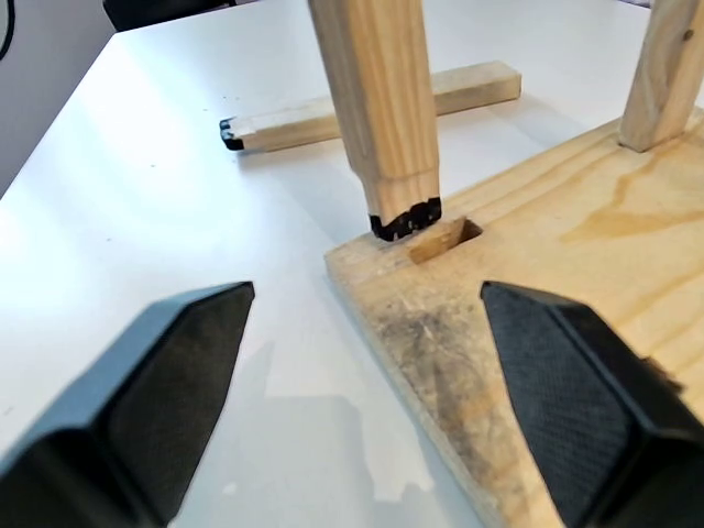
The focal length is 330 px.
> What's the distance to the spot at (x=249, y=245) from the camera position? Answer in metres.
0.194m.
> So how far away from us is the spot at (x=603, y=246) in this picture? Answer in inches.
5.4in.
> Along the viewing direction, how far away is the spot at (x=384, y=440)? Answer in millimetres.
119mm.
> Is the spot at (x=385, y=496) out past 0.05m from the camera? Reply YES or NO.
YES.
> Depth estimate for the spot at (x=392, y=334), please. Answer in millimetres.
124mm.
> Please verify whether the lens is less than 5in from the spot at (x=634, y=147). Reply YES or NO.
NO.
